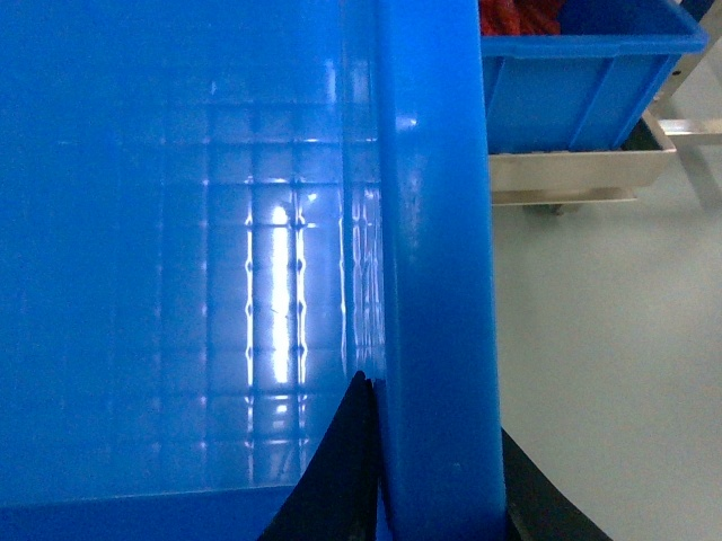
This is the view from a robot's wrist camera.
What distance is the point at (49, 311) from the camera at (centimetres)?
21.5 cm.
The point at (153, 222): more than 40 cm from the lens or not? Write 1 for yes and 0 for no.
0
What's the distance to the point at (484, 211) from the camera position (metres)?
0.067 m.
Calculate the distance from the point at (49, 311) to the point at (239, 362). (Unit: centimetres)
9.5 cm.
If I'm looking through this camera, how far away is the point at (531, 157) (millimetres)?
652 mm.
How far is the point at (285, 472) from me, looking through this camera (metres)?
0.209 m.
